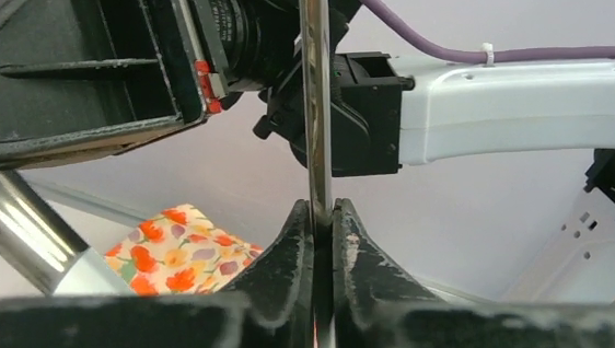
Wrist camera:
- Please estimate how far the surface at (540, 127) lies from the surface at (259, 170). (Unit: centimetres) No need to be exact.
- Approximately 46 centimetres.
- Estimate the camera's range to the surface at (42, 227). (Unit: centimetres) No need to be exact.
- Looks like 13 centimetres.
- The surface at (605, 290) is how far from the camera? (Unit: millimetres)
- I'd say 355 millimetres.
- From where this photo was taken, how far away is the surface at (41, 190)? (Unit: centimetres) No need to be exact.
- It's roughly 64 centimetres from the lens.
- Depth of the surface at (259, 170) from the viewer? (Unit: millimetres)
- Roughly 688 millimetres.
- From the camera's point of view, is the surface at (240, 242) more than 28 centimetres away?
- Yes
